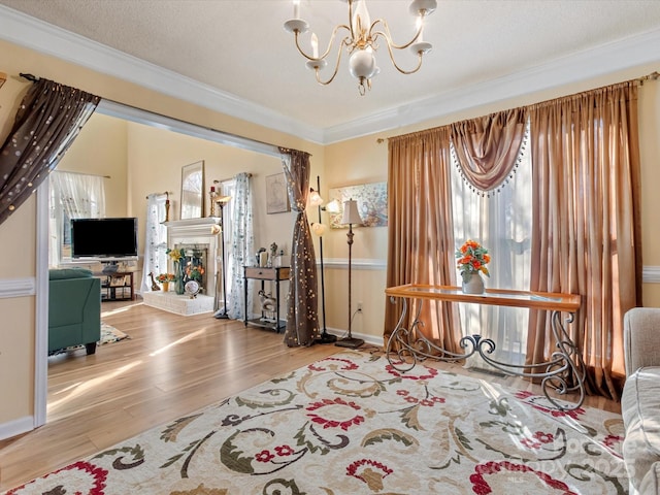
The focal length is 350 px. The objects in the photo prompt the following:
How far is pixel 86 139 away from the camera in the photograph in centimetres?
770

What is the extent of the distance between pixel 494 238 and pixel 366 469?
2328 mm

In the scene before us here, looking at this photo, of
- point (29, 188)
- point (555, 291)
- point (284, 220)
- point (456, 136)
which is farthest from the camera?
point (284, 220)

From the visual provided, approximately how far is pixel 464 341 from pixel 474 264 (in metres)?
0.87

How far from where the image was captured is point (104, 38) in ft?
8.11

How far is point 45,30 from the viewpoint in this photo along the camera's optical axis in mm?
2305

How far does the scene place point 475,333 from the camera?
3.32m

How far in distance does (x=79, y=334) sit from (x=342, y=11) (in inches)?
153

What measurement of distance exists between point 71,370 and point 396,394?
3.00 meters

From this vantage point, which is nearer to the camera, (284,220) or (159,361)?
(159,361)

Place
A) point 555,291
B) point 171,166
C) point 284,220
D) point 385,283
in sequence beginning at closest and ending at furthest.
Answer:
point 555,291
point 385,283
point 284,220
point 171,166

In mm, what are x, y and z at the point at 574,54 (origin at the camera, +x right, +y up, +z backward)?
(1943, 1534, -2740)

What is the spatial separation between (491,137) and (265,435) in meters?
3.01

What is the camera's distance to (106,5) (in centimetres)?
213

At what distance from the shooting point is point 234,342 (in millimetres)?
4125

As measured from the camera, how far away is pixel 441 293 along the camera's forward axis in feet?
9.66

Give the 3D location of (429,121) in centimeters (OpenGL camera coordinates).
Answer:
(105, 134, -365)

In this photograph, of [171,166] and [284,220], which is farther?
[171,166]

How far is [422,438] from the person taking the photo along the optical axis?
6.69ft

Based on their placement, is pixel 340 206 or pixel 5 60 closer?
pixel 5 60

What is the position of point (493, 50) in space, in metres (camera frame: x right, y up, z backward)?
(1.27, 1.53, -2.68)

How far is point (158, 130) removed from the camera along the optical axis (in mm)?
7543

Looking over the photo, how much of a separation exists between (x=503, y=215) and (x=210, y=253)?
4.94 m
